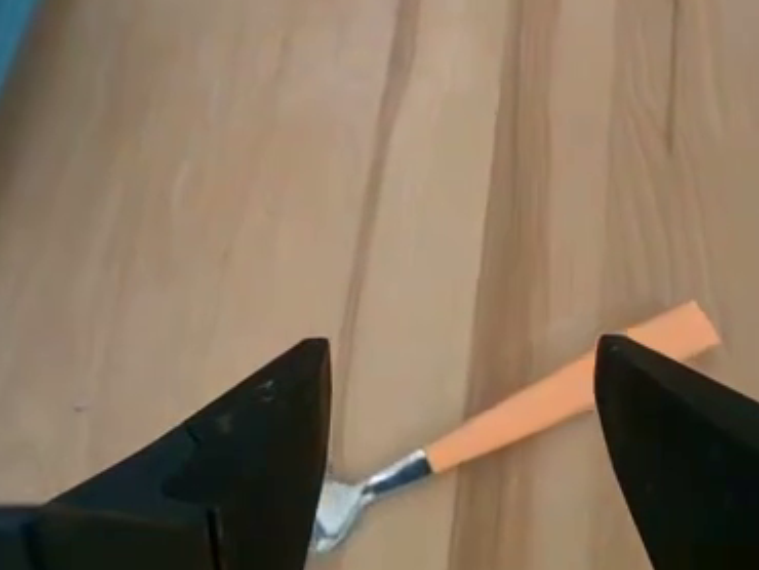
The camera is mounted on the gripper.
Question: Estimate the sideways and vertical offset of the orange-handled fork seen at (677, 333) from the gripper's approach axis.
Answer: 9.2cm right, then 5.4cm down

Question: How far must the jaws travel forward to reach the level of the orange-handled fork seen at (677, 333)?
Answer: approx. 12.8cm

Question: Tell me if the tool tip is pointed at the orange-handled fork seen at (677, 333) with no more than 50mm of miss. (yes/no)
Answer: no

